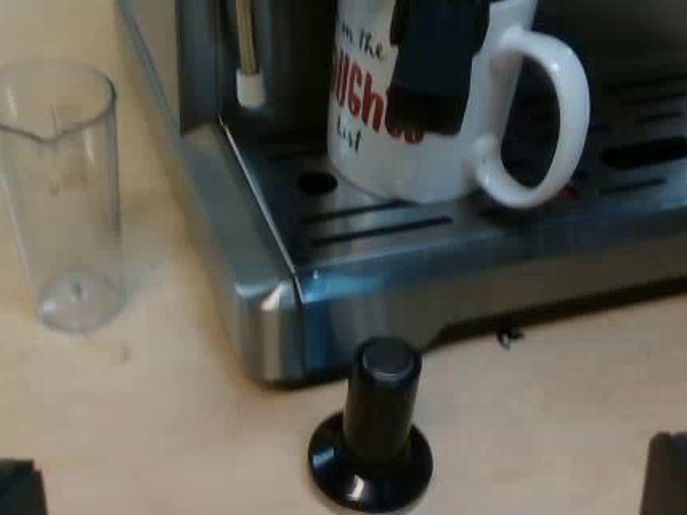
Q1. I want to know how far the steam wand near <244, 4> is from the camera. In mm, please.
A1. Maybe 406 millimeters.

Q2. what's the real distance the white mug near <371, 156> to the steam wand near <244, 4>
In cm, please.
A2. Looks like 8.2 centimeters.

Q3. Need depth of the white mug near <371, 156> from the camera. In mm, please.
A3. 417 millimeters or so.

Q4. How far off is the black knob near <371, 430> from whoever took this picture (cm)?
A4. Estimated at 35.2 centimeters.

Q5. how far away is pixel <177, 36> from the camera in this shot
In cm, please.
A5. Pixel <177, 36> sits about 43.5 centimeters away.

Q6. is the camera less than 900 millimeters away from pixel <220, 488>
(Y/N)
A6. Y

